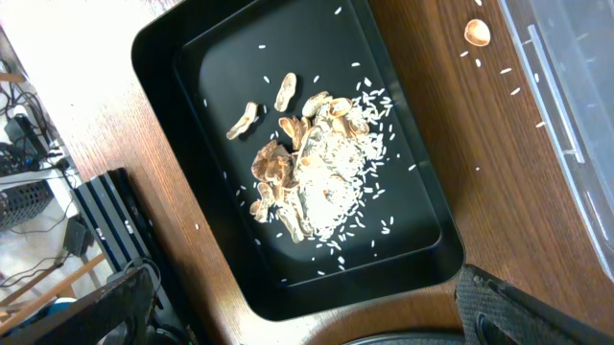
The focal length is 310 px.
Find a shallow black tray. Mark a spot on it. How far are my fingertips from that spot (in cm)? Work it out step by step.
Where the fingertips would meet: pixel (304, 283), depth ~ 9.5 cm
Shallow black tray: pixel (199, 60), depth ~ 27.8 cm
Forward = object depth - fingertip depth = 27.8 - 9.5 = 18.3 cm
Right of the fingertips ~ -9.7 cm
Down from the fingertips ~ -13.5 cm
Distance = sqrt(forward**2 + right**2 + down**2) = sqrt(18.3**2 + (-9.7)**2 + (-13.5)**2) = 24.7 cm
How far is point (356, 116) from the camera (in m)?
0.254
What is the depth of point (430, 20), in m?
0.230
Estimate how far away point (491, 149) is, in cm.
23.9
